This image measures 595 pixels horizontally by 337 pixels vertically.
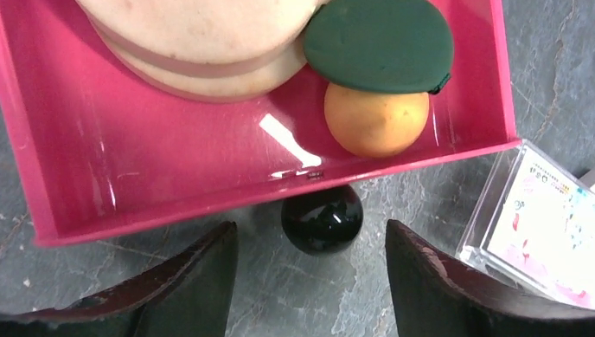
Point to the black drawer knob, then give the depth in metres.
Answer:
(322, 219), 0.130 metres

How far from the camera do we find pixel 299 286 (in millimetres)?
162

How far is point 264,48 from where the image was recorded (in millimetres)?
124

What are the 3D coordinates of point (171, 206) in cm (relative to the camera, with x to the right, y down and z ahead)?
(-4.3, 1.3, 12.9)

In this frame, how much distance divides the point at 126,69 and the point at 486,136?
148mm

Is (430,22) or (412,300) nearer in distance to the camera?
(412,300)

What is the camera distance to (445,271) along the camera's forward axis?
9.0 cm

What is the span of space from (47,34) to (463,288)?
5.79 inches

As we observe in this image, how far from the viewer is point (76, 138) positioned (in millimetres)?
135

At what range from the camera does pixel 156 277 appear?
90mm

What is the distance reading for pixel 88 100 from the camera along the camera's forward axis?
0.139 meters

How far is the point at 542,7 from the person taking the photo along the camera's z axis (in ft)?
0.679

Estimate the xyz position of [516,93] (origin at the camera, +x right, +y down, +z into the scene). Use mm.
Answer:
(120, -41, 199)

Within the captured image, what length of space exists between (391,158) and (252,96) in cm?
5.7

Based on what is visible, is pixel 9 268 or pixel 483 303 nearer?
pixel 483 303

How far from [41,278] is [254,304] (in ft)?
0.258

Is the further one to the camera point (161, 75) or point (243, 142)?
point (243, 142)

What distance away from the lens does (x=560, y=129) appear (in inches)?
8.18
